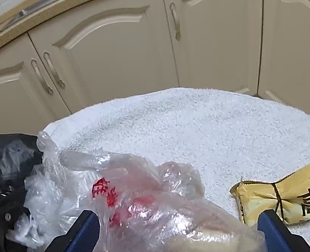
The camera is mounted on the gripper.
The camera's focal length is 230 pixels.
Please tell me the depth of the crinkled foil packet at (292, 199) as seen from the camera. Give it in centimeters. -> 11.8 centimeters
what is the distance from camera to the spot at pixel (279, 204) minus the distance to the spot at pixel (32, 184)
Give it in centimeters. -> -2.4 centimeters
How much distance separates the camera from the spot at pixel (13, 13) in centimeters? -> 90.2 centimeters
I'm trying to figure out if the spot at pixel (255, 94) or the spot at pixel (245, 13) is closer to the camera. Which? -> the spot at pixel (245, 13)
